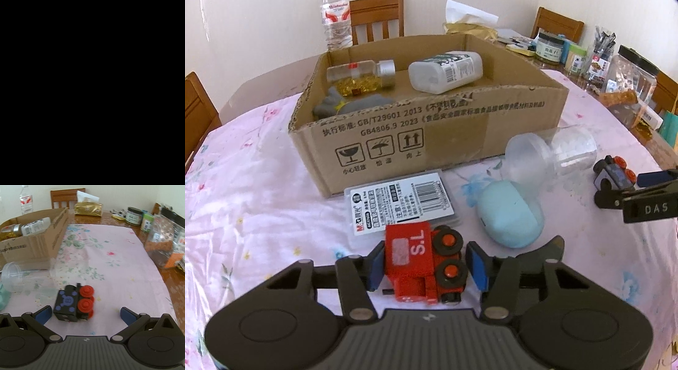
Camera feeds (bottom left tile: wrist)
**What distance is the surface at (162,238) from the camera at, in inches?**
About 8 in

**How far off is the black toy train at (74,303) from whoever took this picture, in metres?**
About 0.12 m

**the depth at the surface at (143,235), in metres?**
About 0.35 m

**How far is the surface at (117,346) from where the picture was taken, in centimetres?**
About 5 cm

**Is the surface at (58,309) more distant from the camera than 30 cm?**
No

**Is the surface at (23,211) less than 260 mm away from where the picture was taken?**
No

